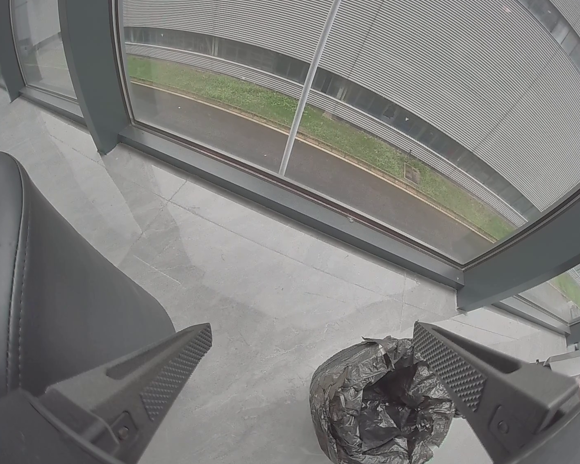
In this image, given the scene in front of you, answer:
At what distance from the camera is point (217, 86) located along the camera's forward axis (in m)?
0.479

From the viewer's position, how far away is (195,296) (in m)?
0.496

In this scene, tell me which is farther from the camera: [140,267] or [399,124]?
[140,267]

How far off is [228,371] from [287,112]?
629mm

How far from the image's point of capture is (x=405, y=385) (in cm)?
30.7

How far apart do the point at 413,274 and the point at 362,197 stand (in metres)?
0.336

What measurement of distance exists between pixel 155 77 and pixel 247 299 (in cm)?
71.2

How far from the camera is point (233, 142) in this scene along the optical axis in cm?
61.2

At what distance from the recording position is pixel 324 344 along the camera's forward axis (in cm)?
50.1

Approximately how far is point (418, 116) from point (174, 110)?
0.701 metres

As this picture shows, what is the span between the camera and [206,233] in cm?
58.4

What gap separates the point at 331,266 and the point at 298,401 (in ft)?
1.216

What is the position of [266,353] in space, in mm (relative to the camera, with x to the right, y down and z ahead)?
(-59, 288, 465)

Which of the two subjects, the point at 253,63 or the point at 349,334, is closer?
the point at 253,63

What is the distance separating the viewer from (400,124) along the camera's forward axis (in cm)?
40.4

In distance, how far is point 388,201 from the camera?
587mm

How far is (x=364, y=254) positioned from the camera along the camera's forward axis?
0.661m

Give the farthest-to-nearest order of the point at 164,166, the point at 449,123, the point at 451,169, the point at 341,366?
the point at 164,166
the point at 451,169
the point at 449,123
the point at 341,366

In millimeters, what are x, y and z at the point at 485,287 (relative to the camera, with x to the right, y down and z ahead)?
(651, 197, 526)

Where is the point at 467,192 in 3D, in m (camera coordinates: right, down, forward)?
(0.482, -0.105, 0.454)

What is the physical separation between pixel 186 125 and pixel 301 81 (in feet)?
1.384

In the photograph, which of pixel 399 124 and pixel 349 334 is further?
pixel 349 334

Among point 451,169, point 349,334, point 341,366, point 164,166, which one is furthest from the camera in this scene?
point 164,166
